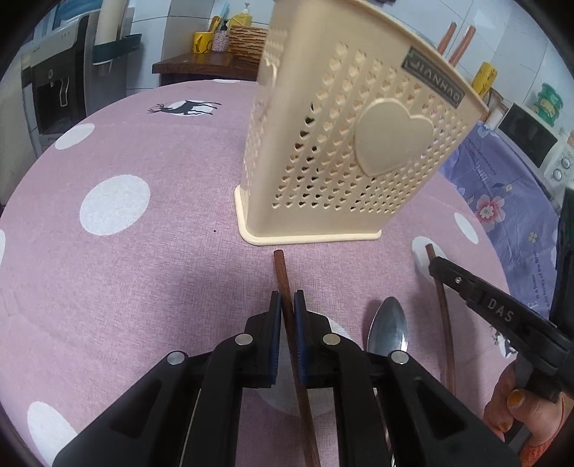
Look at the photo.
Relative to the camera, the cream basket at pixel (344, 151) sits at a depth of 0.105 m.
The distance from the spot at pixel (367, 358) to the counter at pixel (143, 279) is 0.131 m.
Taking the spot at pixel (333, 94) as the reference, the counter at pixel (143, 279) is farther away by 0.043 m.
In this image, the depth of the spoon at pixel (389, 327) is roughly 0.125 m.
